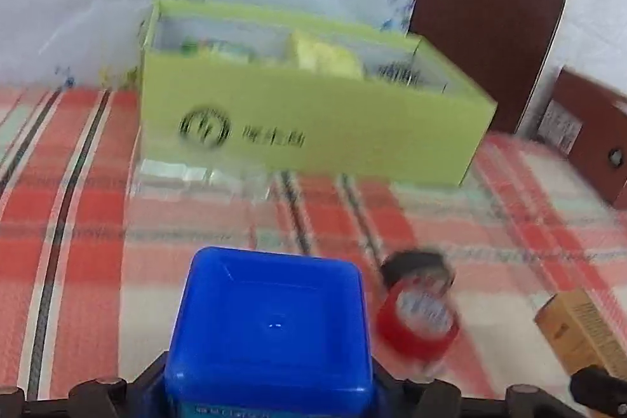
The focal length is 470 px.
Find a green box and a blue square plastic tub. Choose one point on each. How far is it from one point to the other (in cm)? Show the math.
Green box: pixel (219, 114), depth ≈ 31.8 cm
Blue square plastic tub: pixel (269, 371), depth ≈ 10.5 cm
Gap in the image plane ≈ 12.4 cm
Depth gap = 31.8 - 10.5 = 21.3 cm
Total distance = √(gap in the image plane² + depth gap²) = √(12.4² + 21.3²) = 24.6 cm
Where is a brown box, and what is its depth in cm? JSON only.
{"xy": [568, 320], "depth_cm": 21.3}
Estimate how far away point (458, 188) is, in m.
0.404
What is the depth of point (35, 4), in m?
0.367
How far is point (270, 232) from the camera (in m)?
0.306
